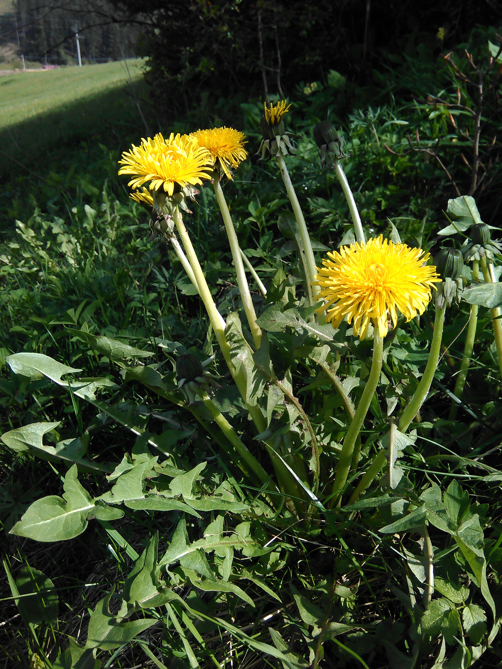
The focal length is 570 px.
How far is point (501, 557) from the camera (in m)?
0.22
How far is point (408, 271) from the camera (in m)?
0.20
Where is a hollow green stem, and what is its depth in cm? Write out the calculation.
Pixel: (358, 419)
Opposite edges: (331, 504), (382, 337)
Apparent size = √((382 − 331)² + (504 − 337)²) = 175 px
Physical size ≈ 6.8 cm
Depth = focal length × physical size / apparent size = 570 × 6.8 / 175 = 22.1 cm
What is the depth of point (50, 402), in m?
0.32
